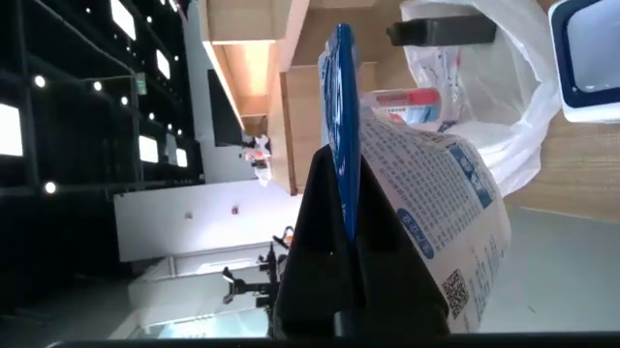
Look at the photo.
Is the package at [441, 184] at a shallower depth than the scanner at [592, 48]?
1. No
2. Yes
2
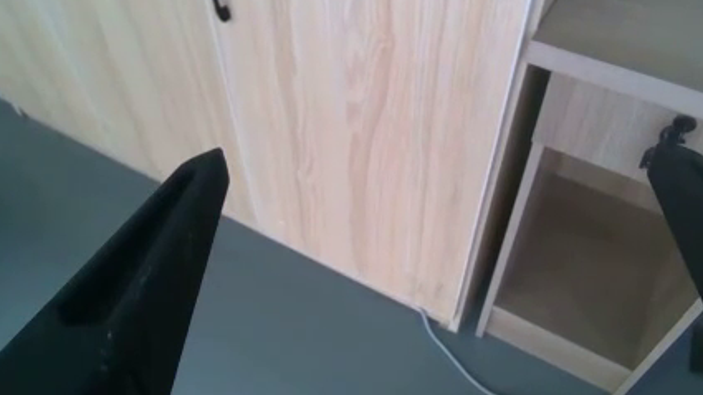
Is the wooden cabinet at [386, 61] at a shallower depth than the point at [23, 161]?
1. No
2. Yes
2
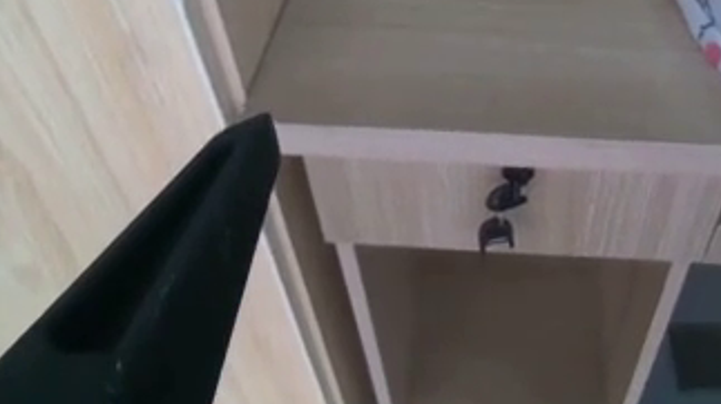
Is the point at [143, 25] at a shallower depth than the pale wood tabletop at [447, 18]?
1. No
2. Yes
2
